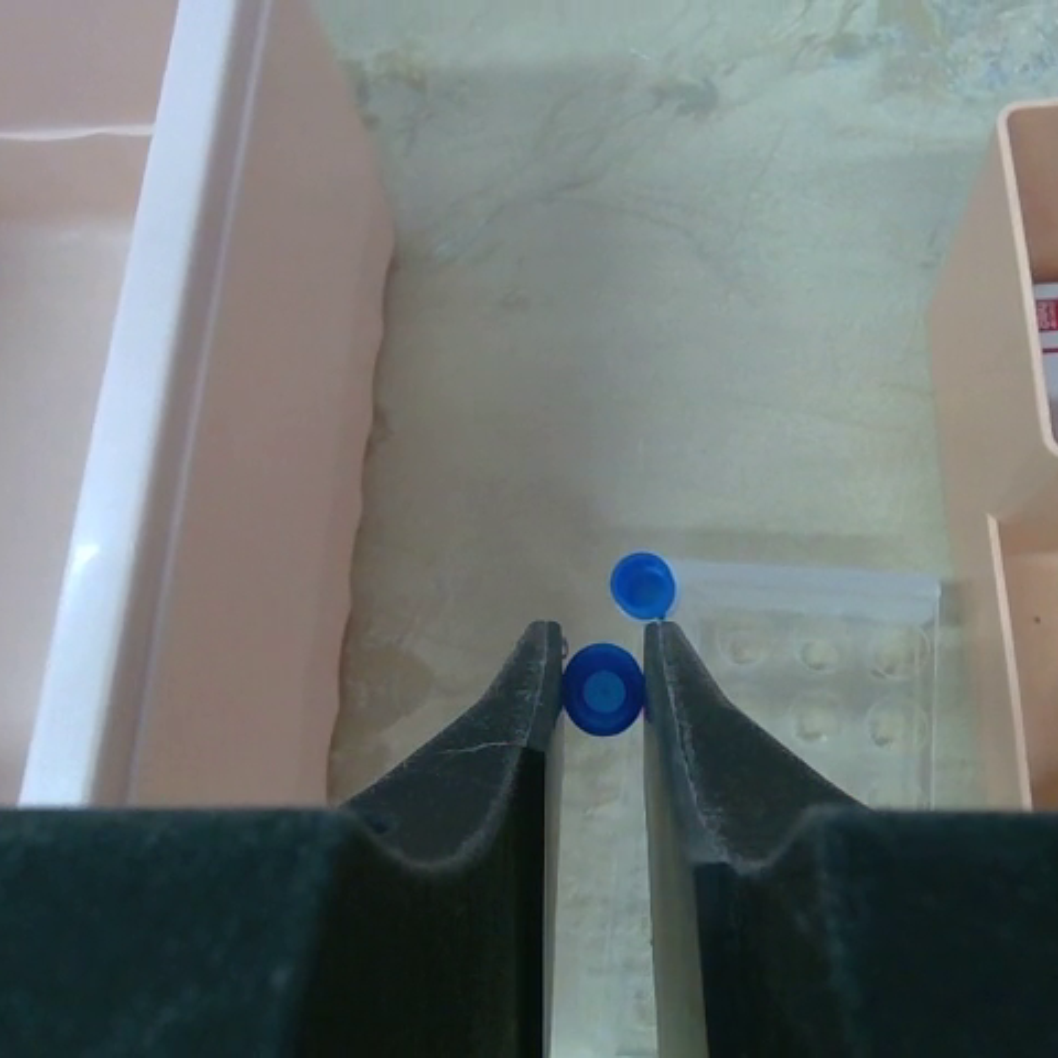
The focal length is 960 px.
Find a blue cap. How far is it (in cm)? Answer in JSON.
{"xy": [607, 695], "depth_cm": 13.7}
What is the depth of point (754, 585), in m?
0.278
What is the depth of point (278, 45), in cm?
19.7
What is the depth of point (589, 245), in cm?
31.4
